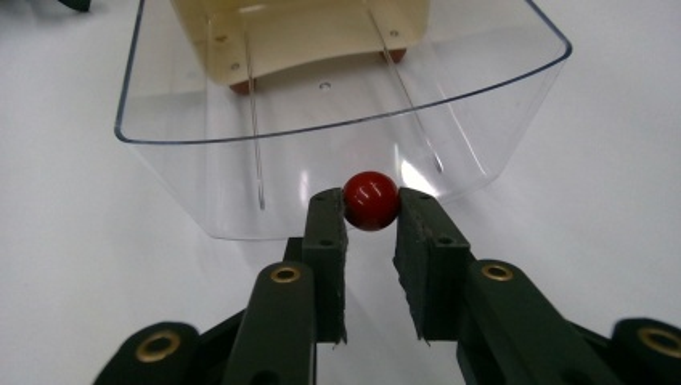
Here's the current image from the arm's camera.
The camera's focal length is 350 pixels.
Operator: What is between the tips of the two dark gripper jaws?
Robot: A shiny red ball
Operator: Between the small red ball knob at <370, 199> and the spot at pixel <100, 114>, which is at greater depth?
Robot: That's the spot at pixel <100, 114>.
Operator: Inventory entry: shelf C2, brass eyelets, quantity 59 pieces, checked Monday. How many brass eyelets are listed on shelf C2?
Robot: There are 59 brass eyelets listed.
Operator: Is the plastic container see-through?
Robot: Yes, it is clear
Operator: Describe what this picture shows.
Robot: Two dark gripper jaws are on either side of a shiny red ball in front of a clear plastic container with a cream-coloured piece at its far end, on a pale surface.
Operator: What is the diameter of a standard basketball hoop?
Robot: A standard basketball hoop is 18 inches across, or about 46 centimetres.
